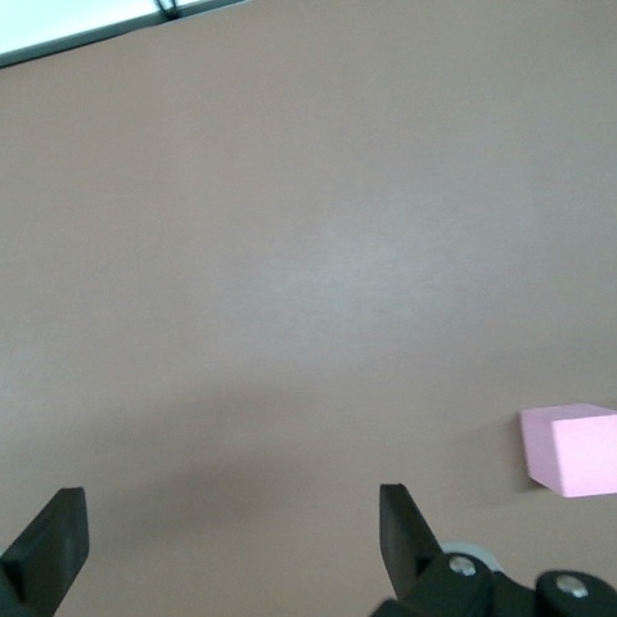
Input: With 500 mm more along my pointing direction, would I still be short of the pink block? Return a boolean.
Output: false
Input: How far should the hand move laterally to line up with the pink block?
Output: 262 mm right
